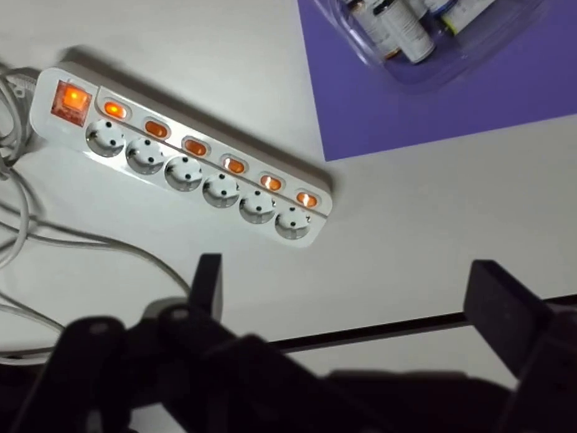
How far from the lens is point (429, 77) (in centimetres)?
42.4

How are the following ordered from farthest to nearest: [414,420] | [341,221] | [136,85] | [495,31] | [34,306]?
[34,306]
[341,221]
[136,85]
[495,31]
[414,420]

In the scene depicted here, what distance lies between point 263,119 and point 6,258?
340mm

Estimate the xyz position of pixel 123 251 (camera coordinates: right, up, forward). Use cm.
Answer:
(-19.9, -4.2, 54.0)

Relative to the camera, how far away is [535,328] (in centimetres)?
12.8

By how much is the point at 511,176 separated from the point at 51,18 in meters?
0.499

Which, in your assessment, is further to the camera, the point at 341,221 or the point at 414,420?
the point at 341,221

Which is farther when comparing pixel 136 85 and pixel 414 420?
pixel 136 85

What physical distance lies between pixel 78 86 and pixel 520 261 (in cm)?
52.4

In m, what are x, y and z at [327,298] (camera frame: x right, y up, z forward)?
(0.049, -0.104, 0.582)

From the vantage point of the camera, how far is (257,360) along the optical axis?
0.296 ft

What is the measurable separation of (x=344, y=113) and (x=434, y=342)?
0.333 meters

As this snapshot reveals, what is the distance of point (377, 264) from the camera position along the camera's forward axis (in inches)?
22.07

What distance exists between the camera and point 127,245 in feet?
1.777

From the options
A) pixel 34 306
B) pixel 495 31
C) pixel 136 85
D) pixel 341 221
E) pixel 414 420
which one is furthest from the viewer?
pixel 34 306

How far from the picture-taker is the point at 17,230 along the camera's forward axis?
52.2 centimetres

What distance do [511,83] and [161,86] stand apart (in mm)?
347

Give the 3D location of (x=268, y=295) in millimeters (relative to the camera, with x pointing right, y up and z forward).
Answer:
(-26, -101, 579)

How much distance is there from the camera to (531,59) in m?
0.450

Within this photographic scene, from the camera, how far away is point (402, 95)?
0.465m

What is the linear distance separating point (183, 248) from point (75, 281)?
15.1 centimetres

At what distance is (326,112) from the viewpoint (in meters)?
0.472

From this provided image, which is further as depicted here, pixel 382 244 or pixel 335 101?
pixel 382 244
